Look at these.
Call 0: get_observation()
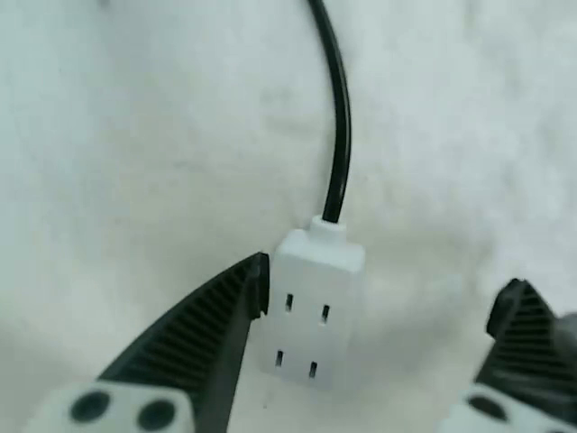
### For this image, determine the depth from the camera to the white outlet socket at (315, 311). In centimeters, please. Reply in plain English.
Depth: 15.0 centimetres.

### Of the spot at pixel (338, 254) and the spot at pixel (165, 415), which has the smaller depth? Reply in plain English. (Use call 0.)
The spot at pixel (165, 415), it seems.

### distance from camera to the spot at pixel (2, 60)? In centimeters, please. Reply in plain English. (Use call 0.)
The depth is 17.8 centimetres.

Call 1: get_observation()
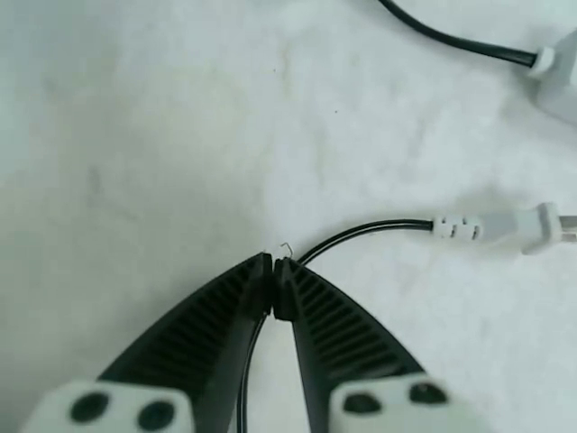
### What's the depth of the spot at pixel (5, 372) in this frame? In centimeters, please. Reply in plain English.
Looks like 14.1 centimetres.

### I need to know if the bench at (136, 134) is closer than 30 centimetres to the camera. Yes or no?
yes

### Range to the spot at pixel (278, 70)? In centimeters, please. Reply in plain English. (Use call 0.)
I'd say 13.6 centimetres.

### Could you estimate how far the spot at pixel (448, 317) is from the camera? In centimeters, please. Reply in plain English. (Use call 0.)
Looks like 14.3 centimetres.

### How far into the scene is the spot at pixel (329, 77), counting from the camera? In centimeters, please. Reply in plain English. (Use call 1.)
Approximately 16.1 centimetres.

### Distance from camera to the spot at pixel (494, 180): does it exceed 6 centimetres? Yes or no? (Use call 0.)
yes

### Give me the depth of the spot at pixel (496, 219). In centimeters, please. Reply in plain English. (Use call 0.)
About 12.8 centimetres.

